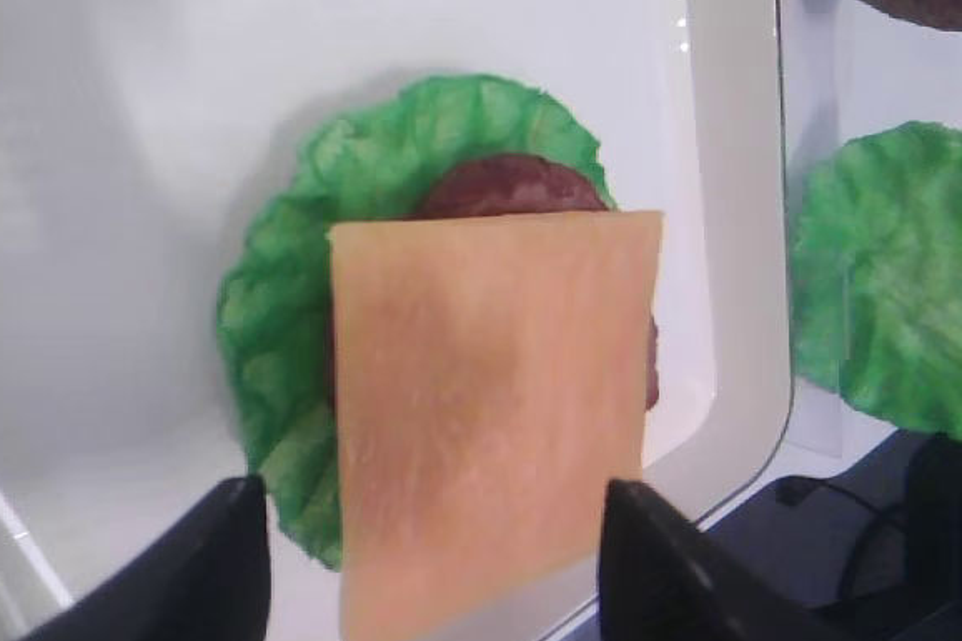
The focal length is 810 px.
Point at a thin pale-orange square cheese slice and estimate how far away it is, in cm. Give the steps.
Position in the image: (488, 403)
Endpoints: (494, 216), (507, 591)
Size in the image = √((507 - 494)² + (591 - 216)²) = 375 px
Actual size ≈ 8.1 cm
Depth = focal length · actual size / size in the image = 810 · 8.1 / 375 = 17.5 cm
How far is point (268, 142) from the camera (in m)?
0.18
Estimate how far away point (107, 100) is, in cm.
16.2
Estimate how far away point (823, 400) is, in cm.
31.6
